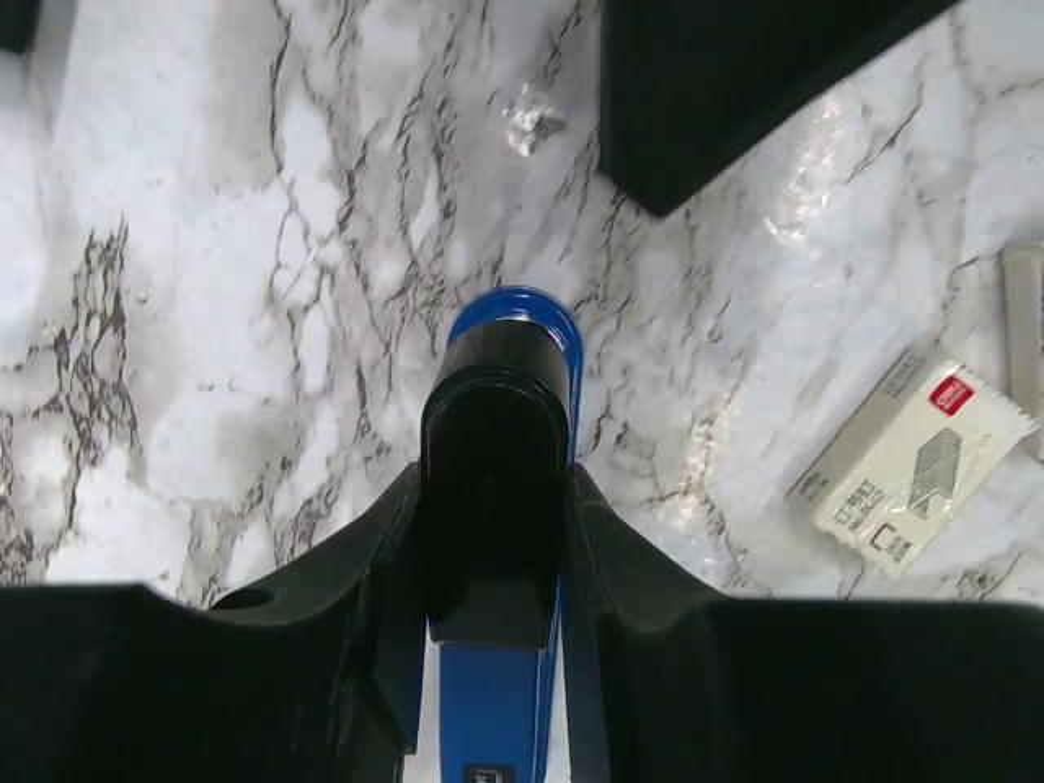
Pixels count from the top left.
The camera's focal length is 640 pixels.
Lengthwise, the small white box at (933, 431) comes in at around 52 mm.
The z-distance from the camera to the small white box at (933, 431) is 160 mm.
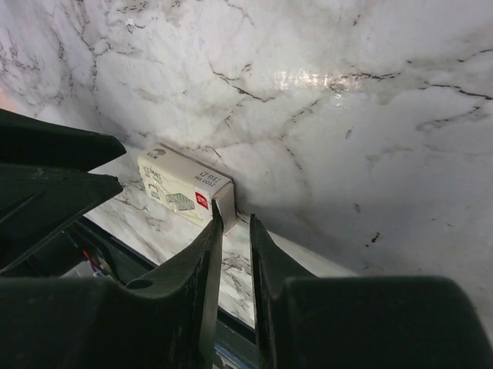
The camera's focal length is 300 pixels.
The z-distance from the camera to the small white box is 150 mm.
